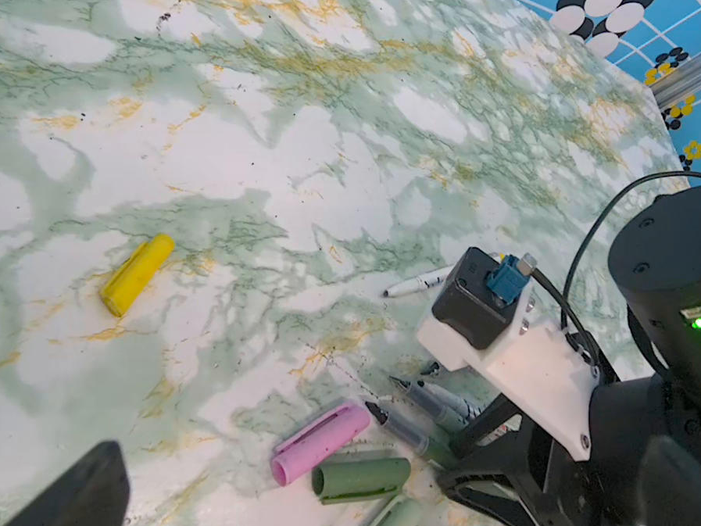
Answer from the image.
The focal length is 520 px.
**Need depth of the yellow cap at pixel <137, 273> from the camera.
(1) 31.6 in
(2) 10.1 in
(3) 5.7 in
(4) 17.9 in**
2

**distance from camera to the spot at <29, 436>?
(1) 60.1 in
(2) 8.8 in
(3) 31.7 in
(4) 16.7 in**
2

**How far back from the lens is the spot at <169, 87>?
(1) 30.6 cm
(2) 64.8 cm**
1

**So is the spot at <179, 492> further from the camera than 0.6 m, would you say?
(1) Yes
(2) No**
2

